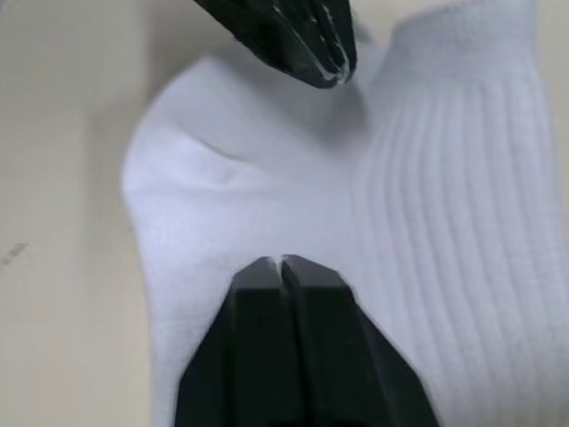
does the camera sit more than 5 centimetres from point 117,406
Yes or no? yes
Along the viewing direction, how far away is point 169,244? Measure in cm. Somewhere near 11.4 centimetres.
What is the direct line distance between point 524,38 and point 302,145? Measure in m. Looks like 0.061 metres.
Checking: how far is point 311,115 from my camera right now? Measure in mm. That's 139 millimetres.
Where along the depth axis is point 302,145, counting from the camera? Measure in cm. I'd estimate 13.4 centimetres.
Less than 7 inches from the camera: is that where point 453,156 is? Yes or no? yes
